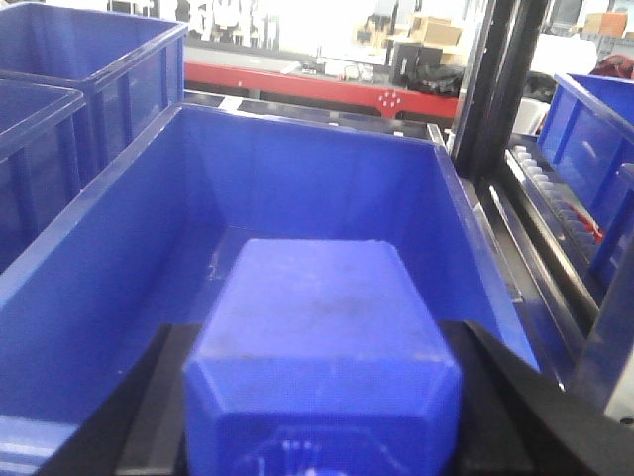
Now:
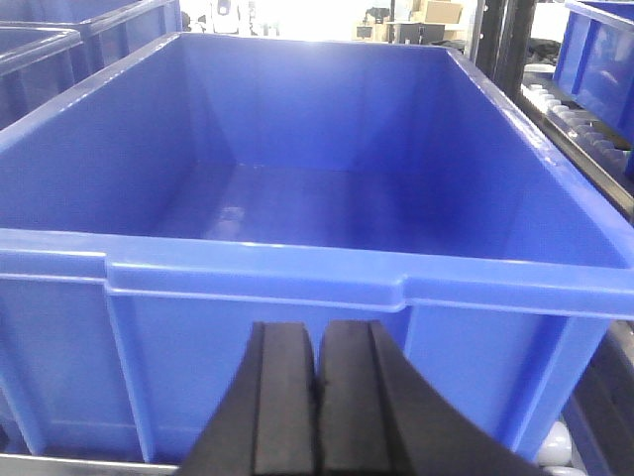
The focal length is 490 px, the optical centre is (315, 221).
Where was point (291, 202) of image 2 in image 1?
hidden
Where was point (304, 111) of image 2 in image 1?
[295, 185]
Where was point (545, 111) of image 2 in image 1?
[523, 181]
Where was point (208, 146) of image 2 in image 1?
[201, 208]
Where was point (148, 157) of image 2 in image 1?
[143, 239]
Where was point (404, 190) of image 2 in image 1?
hidden
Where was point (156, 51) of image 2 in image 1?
[158, 134]
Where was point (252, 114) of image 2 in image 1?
[245, 183]
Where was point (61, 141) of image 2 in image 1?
[66, 263]
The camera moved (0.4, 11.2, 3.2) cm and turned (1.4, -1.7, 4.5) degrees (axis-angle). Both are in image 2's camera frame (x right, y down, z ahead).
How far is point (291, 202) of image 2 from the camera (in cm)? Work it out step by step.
In image 1: hidden, so can't triangulate
Estimated depth ≈ 59.1 cm
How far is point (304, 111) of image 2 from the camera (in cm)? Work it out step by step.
In image 1: (295, 185)
Lens distortion: small
Corrected for the turn = (295, 185) rotated by (-1.4, 1.7, -4.5) degrees = (307, 198)
Parallax in y = 198 - 111 = 87 px
Pixels from centre = 198 - 221 = -23 px
Depth = (focal length · move down - pixels from centre · move ahead) / parallax = (490 · 11.2 - (-23) · 3.2) / 87 = (5488 - (-73.6)) / 87 = 5561.6 / 87 = 63.9 cm
